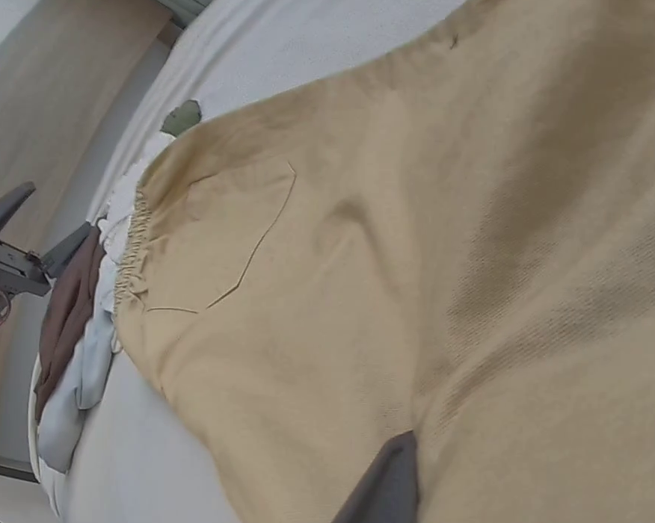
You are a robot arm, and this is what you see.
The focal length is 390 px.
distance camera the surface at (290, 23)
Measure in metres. Close to 0.456 metres.
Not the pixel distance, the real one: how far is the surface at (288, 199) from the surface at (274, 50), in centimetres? My estimate is 26.9 centimetres.
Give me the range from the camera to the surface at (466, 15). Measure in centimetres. It's 19.7 centimetres away.
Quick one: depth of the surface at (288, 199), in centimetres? I'd estimate 28.7 centimetres.
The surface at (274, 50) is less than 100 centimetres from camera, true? Yes
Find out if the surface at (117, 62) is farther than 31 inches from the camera Yes
